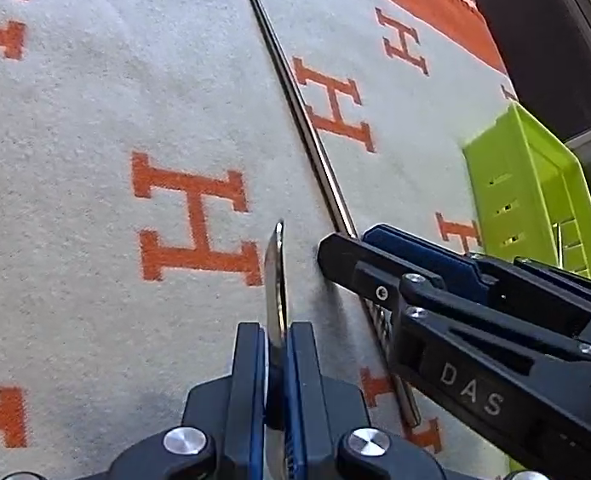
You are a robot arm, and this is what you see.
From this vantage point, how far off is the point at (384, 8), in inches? 13.1
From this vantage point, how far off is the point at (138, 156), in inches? 6.6
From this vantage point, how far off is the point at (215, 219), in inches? 7.1
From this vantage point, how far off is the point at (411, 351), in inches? 5.1
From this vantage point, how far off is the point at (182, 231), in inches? 6.7
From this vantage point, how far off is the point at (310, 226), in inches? 8.3
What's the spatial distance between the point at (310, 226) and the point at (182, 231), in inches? 2.3
